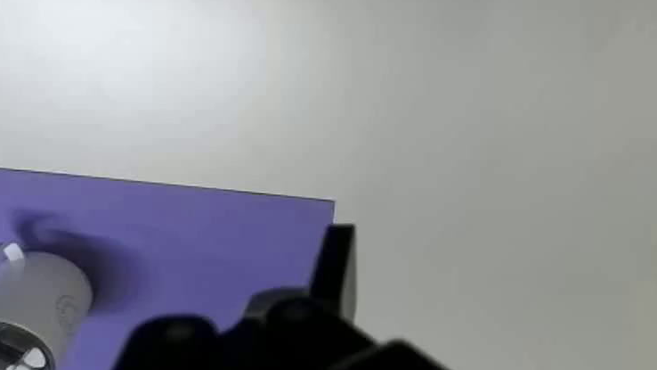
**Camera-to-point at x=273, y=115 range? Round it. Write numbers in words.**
Twenty-two inches.

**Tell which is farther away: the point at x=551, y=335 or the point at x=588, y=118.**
The point at x=551, y=335.

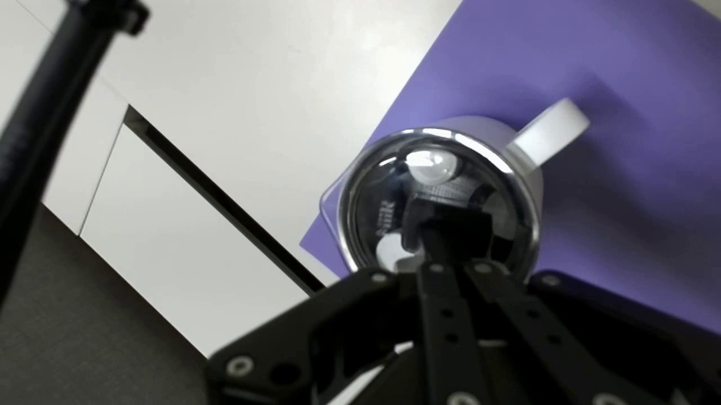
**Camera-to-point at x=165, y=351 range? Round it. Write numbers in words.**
Seventeen inches.

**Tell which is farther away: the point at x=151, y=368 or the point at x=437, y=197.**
The point at x=151, y=368.

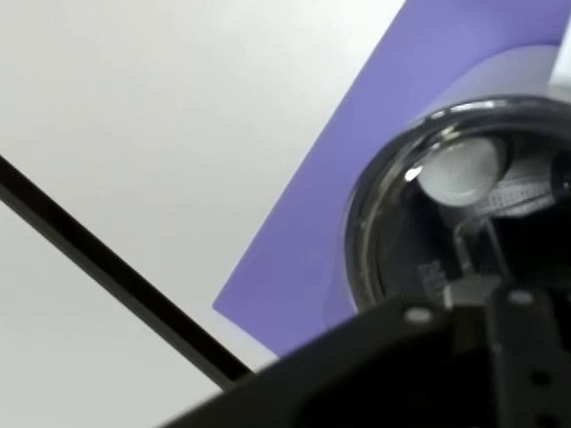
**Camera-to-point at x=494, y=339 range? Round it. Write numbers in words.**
Four inches.

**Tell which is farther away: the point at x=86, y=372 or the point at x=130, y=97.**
The point at x=86, y=372.

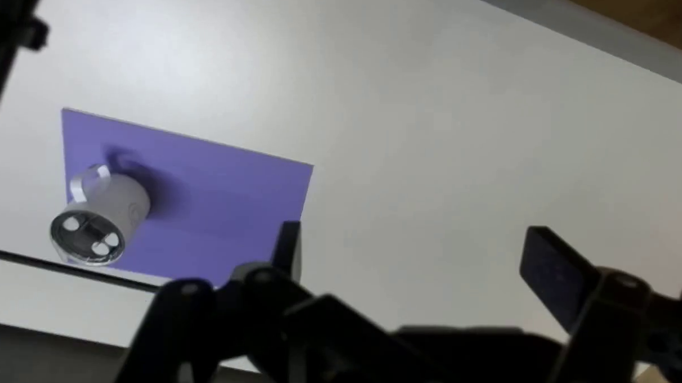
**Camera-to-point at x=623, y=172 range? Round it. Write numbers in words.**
Twenty-four inches.

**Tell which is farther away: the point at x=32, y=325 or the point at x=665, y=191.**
The point at x=32, y=325.

